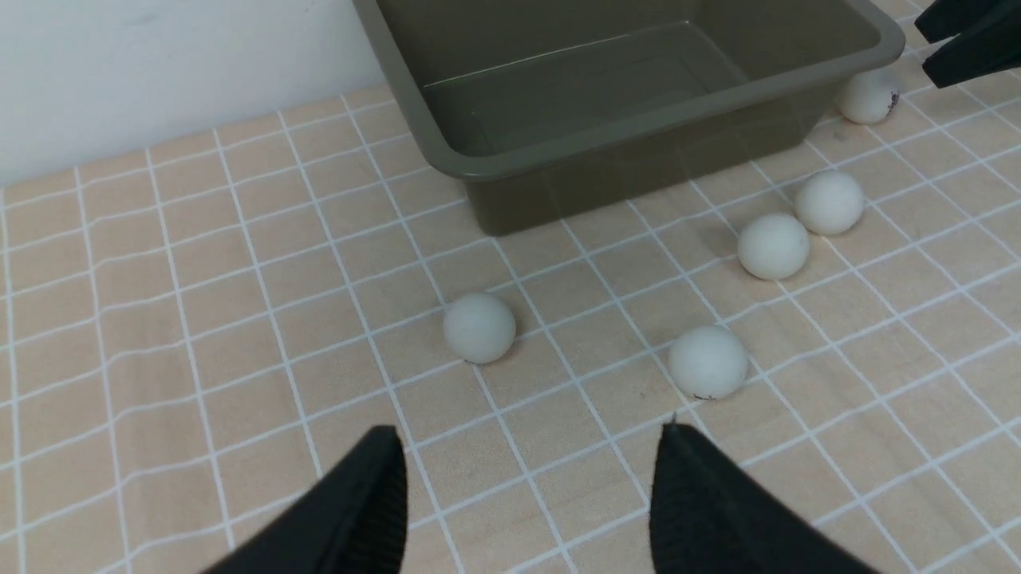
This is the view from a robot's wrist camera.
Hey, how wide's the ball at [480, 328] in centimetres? 3.9 centimetres
